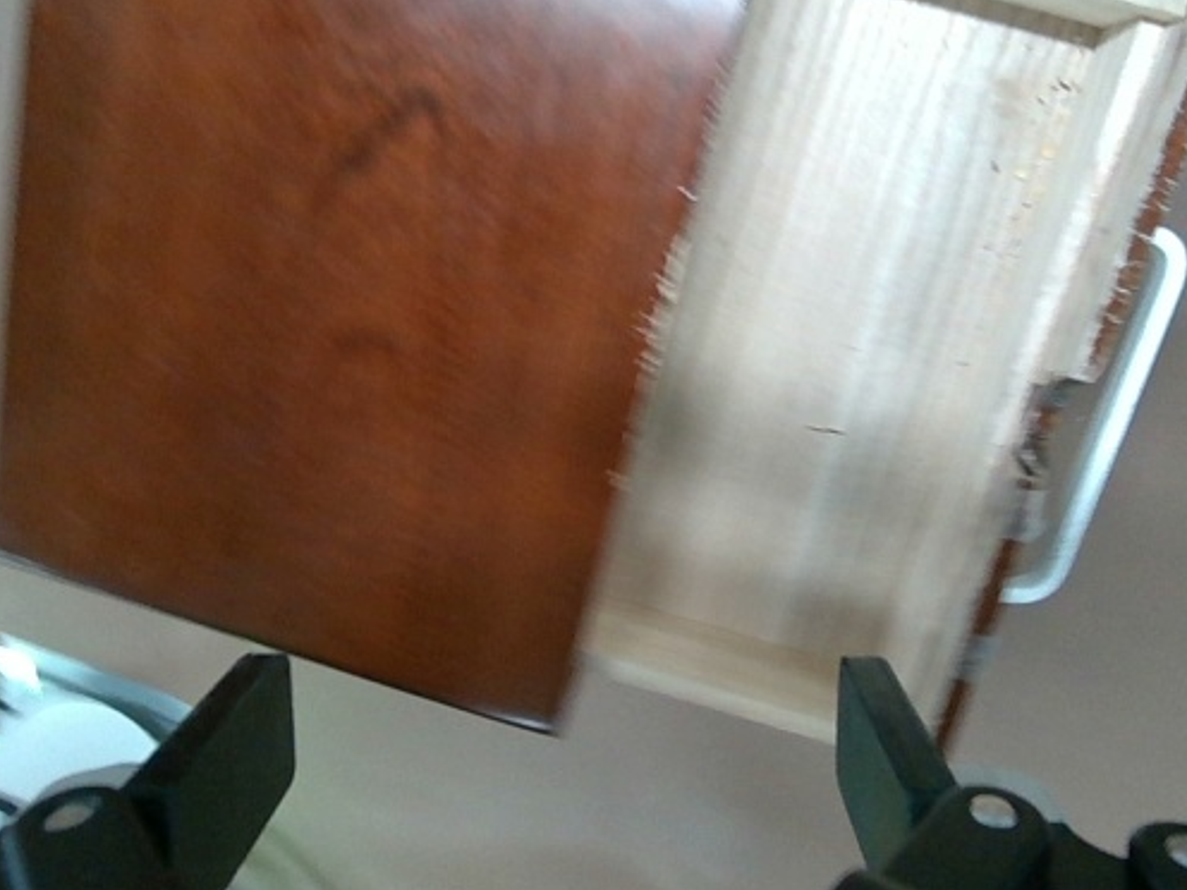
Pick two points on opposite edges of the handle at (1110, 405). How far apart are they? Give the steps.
Physical size ≈ 15.7 cm
Edge pixels: (1028, 600), (1180, 241)
Size in the image = √((1180 − 1028)² + (600 − 241)²) = 390 px
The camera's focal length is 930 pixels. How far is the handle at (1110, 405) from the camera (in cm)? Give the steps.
Depth = focal length × physical size / size in the image = 930 × 15.7 / 390 = 37.4 cm
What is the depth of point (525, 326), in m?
0.334
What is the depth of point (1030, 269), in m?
0.376
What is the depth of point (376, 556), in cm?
36.3
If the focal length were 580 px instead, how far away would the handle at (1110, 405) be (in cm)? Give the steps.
Depth = focal length × physical size / size in the image = 580 × 15.7 / 390 = 23.3 cm
